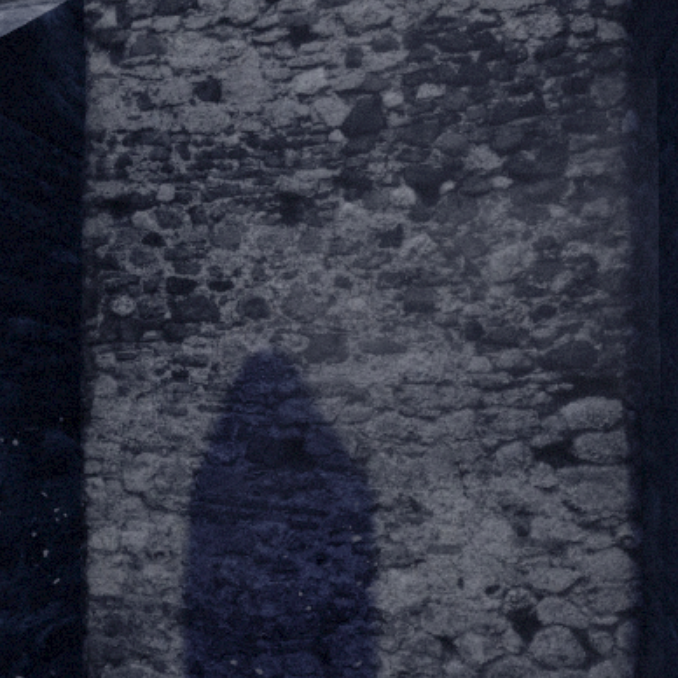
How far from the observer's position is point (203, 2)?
163 inches

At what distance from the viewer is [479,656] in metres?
3.21

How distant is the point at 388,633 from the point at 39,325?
296 centimetres

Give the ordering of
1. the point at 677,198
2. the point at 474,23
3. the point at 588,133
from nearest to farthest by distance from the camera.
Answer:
the point at 677,198 → the point at 588,133 → the point at 474,23

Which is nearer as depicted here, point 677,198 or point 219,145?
point 677,198

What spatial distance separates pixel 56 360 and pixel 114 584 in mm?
1574

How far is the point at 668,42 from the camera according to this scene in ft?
9.23

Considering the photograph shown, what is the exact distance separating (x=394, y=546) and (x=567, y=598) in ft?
3.58

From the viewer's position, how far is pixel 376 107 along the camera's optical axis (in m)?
3.76

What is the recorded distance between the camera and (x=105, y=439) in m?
3.98

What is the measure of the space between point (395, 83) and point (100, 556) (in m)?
3.74

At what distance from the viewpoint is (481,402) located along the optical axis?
11.1ft

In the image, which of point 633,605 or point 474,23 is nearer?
point 633,605

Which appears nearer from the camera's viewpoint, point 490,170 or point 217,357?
point 490,170

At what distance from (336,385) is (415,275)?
0.86 meters

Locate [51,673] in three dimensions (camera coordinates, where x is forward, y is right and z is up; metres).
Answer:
(3.58, -1.86, -2.18)

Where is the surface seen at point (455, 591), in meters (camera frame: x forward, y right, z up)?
(3.29, 0.73, -1.58)

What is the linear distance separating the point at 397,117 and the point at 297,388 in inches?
72.7

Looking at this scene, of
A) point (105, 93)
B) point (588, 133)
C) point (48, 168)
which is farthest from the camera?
point (105, 93)

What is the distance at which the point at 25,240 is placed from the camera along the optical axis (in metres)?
3.69

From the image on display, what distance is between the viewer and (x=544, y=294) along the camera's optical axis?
3369 millimetres

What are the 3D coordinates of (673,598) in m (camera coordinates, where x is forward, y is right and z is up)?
(2.54, 1.68, -1.30)

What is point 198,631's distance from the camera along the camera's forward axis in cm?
366
